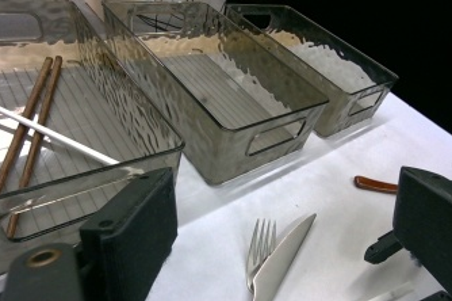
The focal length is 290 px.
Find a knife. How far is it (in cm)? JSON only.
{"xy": [274, 270], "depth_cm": 24.7}
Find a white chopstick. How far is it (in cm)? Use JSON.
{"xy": [81, 148], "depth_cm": 27.1}
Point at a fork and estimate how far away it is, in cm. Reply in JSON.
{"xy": [263, 240], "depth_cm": 27.0}
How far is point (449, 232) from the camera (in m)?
0.075
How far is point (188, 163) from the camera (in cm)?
31.2
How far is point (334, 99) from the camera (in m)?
0.379
